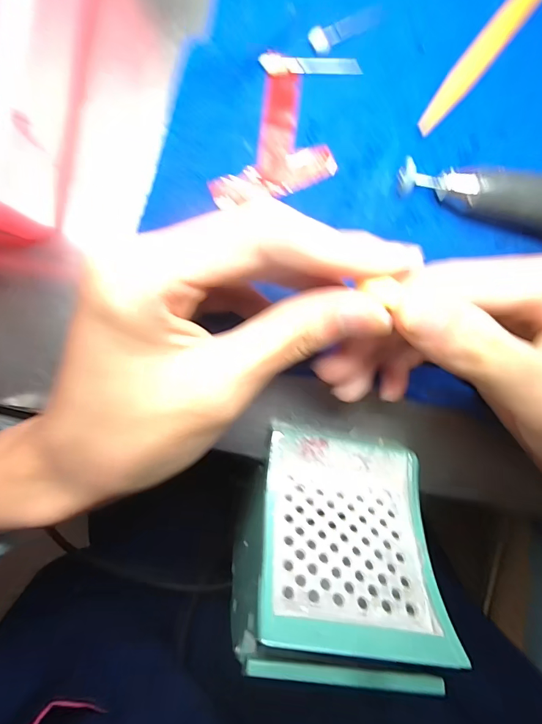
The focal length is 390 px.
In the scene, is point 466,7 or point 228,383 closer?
point 228,383

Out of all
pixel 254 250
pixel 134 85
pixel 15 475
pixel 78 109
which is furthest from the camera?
pixel 134 85

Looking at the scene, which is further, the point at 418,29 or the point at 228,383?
the point at 418,29

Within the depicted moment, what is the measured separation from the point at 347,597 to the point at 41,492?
12.0 centimetres

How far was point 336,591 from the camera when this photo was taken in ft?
0.498

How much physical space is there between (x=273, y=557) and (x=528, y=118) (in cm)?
24.6

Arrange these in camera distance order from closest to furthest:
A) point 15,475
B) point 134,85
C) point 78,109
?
point 15,475, point 78,109, point 134,85

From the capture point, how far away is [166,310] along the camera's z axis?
112mm

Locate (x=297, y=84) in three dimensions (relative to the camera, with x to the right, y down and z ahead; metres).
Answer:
(0.013, -0.131, 0.184)

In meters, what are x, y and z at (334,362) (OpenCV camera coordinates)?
(0.025, 0.000, 0.150)

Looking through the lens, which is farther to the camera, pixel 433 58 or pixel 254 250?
pixel 433 58

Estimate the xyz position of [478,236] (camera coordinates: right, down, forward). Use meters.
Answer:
(0.104, -0.063, 0.194)

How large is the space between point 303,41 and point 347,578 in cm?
23.9

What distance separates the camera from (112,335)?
0.113 metres

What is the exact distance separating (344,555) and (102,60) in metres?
0.251

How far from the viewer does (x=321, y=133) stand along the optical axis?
18.7cm

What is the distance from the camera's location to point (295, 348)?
12.6 centimetres

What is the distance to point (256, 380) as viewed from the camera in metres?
0.126

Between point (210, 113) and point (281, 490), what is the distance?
0.579 ft

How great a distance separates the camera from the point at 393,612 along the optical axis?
0.150m

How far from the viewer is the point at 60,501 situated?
0.135 m

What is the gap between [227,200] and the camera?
183 millimetres

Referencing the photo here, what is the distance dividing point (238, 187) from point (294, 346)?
0.099 metres
